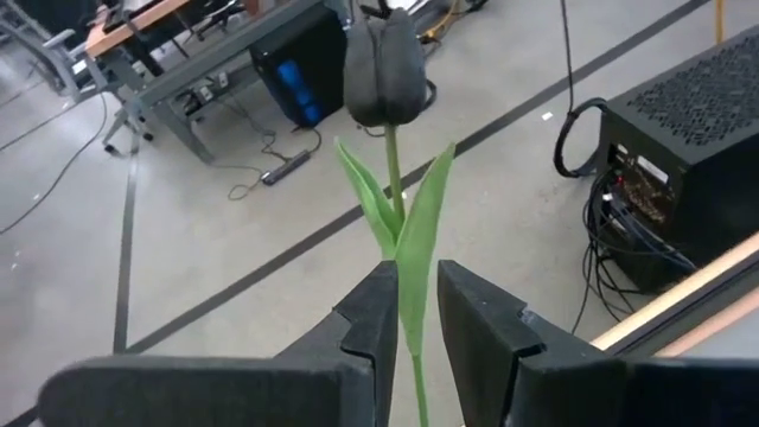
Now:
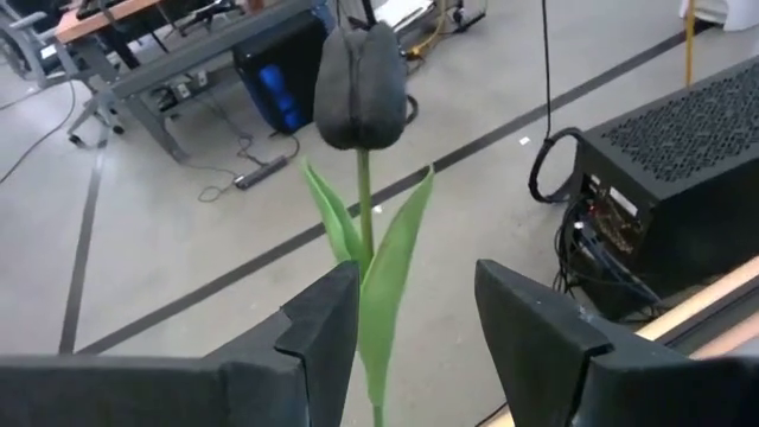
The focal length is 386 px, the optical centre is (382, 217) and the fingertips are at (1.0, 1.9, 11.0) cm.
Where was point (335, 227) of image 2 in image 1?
[369, 199]
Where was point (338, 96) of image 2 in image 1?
[365, 79]
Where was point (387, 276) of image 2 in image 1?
[417, 238]
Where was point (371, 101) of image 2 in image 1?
[395, 81]
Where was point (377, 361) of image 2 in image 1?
[414, 314]
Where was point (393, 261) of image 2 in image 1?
[422, 223]
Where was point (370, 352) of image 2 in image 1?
[407, 309]
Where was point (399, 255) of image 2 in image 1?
[427, 218]
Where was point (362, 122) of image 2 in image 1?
[388, 101]
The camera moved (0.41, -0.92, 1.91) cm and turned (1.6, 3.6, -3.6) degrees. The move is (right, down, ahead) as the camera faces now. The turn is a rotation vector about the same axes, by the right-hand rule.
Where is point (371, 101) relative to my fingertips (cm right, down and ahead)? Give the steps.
Same point in image 1: (395, 81)
Lens distortion: small, but the point shifts too little to triangulate reliably
Depth: about 12.9 cm
Right of the camera = (x - centre x) * depth / focal length = (371 - 382) * 12.9 / 386 = -0.4 cm
Down from the camera = (y - centre y) * depth / focal length = (101 - 217) * 12.9 / 386 = -3.9 cm
Offset = (right, down, depth) - fingertips = (-0.4, -3.9, 12.9) - (1.0, 1.9, 11.0) = (-1.4, -5.8, 1.9) cm
Would closing now pinch that exact spot? no
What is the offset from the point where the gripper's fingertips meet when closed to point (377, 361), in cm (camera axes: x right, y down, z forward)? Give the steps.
Same point in image 1: (414, 314)
Lens distortion: small
Corrected for the turn = (414, 314) rotated by (-1.6, -3.6, 3.6) degrees = (383, 326)
Disparity in y = 326 - 361 = -35 px
Pixels from centre = 326 - 217 = 109 px
Depth = (focal length * move down - pixels from centre * move ahead) / disparity = (386 * (-0.92) - 109 * 1.91) / (-35) = (-355.12 - 208.19) / (-35) = -563.31 / (-35) = 16.1 cm
Right of the camera = (x - centre x) * depth / focal length = (377 - 382) * 16.1 / 386 = -0.2 cm
Down from the camera = (y - centre y) * depth / focal length = (361 - 217) * 16.1 / 386 = 6.0 cm
Offset = (right, down, depth) - fingertips = (-0.2, 6.0, 16.1) - (1.0, 1.9, 11.0) = (-1.2, 4.1, 5.1) cm
Would closing now pinch that exact spot? no
